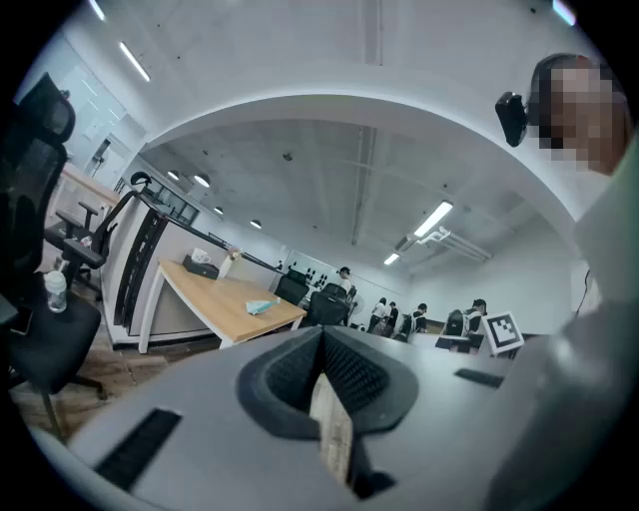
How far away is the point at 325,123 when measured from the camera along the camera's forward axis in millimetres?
2192

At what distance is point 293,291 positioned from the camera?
227.2 centimetres

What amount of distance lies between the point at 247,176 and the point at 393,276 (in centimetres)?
649.4

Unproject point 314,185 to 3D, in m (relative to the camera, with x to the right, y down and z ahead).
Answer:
(-0.163, -1.878, 3.963)

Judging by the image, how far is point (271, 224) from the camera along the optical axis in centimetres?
625.8

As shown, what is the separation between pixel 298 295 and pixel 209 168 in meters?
5.839

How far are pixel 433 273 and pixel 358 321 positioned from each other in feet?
9.794

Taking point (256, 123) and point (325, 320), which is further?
point (256, 123)

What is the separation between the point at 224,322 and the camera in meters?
0.530

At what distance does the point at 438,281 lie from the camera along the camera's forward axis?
3.477 m

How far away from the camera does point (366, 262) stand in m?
5.696

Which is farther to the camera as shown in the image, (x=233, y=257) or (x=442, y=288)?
(x=442, y=288)

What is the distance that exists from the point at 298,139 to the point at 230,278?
3052mm

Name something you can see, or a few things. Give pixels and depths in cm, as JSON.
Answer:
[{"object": "pouch", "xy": [262, 306], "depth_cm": 77.9}]

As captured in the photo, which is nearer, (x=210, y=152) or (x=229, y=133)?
(x=229, y=133)

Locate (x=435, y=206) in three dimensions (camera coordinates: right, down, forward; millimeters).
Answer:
(2316, -931, 2499)

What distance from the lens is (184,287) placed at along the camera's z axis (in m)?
0.583

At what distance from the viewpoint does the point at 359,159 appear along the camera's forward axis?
2452 millimetres
